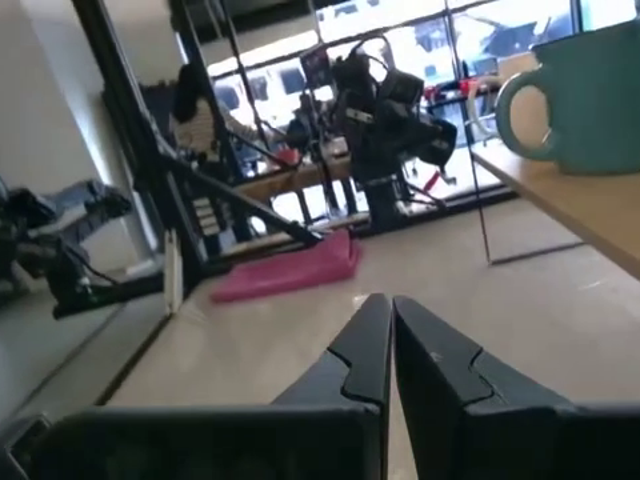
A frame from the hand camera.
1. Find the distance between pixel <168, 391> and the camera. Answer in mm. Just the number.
496
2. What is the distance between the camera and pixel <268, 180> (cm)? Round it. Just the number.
188
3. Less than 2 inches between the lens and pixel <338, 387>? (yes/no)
No.
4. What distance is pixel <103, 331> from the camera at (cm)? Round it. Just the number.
75
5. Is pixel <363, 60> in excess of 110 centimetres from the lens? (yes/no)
No.
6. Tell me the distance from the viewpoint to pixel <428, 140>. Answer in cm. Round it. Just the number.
56
